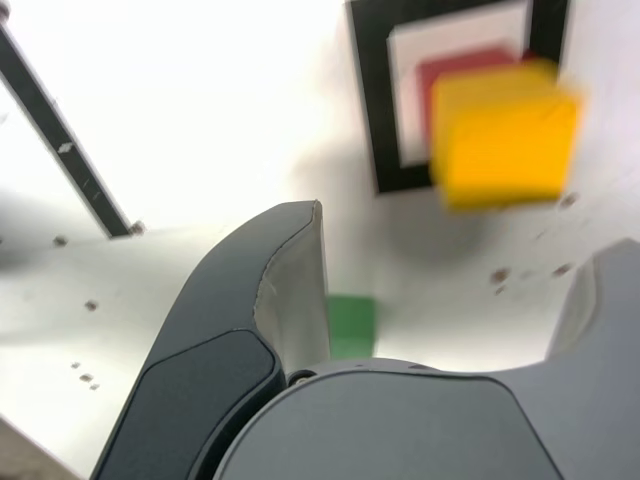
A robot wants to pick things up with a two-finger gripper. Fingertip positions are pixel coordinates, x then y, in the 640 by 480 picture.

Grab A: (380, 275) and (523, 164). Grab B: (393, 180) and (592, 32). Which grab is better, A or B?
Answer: B

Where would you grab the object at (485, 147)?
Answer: [[380, 162], [605, 101]]

